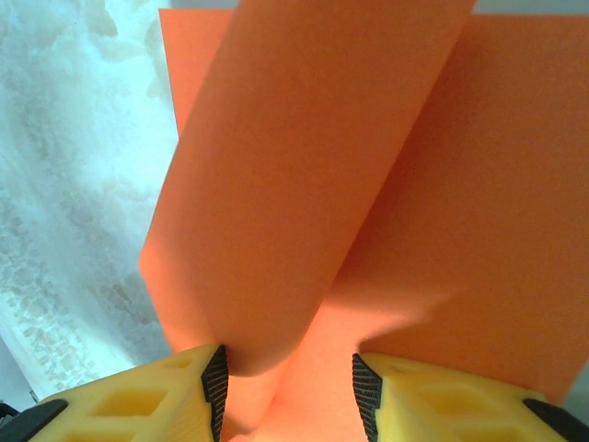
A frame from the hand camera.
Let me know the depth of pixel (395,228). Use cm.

6.9 centimetres.

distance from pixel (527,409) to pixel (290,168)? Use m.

0.059 metres.

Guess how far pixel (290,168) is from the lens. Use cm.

7.0 centimetres.

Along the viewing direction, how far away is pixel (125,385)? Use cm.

7.0 centimetres.

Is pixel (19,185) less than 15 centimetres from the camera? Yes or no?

No.

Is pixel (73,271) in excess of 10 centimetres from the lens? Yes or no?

Yes.

